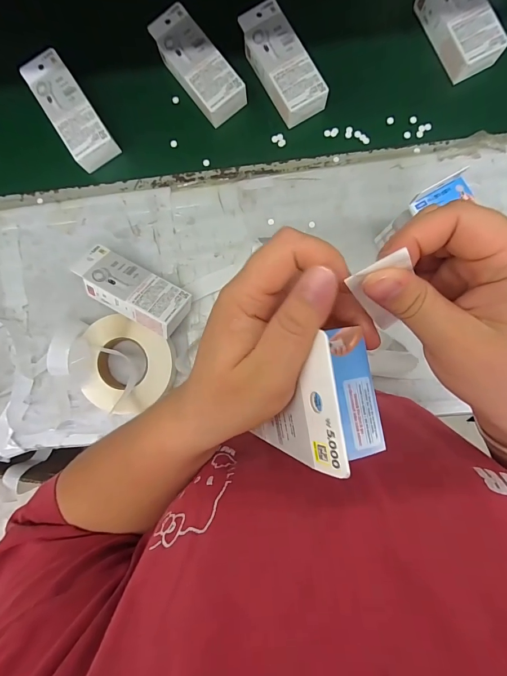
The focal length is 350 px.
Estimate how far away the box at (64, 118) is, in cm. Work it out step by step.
Edges: (34, 58), (104, 165)
Actual span ~ 21.2 cm
Span in pixels = sqrt((104 - 34)**2 + (165 - 58)**2) = 128 px
Distance from the camera = focal length * actual span / span in pixels = 350 * 21.2 / 128 = 58.0 cm
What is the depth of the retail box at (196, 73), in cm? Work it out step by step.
Edges: (157, 17), (235, 113)
Actual span ~ 20.2 cm
Span in pixels = sqrt((235 - 157)**2 + (113 - 17)**2) = 124 px
Distance from the camera = focal length * actual span / span in pixels = 350 * 20.2 / 124 = 57.0 cm
